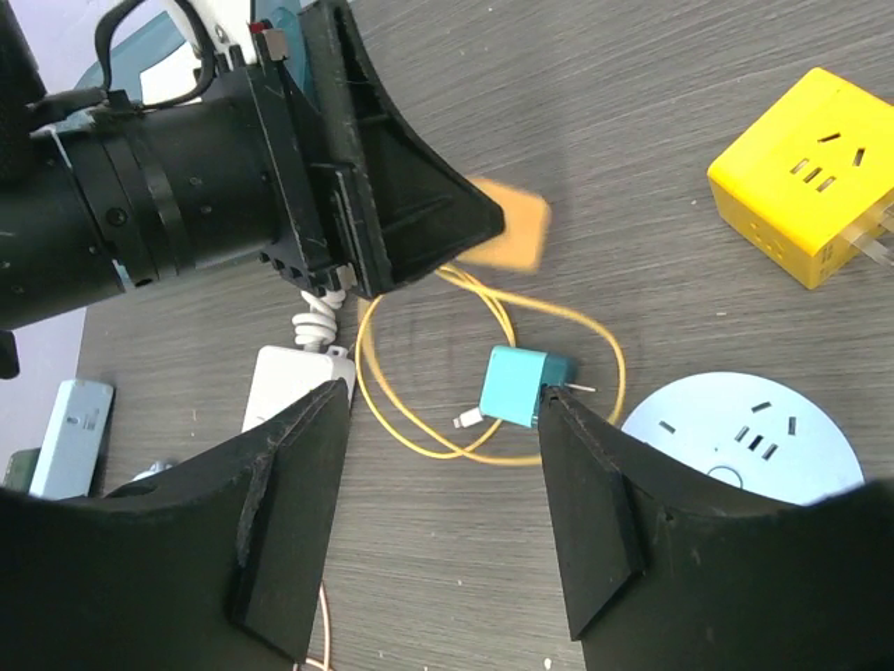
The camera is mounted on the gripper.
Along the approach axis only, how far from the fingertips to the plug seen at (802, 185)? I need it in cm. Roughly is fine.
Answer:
10 centimeters
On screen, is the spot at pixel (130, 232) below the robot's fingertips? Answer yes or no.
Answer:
No
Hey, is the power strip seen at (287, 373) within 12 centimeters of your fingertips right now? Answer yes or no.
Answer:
No
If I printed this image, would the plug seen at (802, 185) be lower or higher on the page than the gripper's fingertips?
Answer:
Higher
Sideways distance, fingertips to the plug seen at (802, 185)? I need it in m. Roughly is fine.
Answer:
Right 0.14 meters
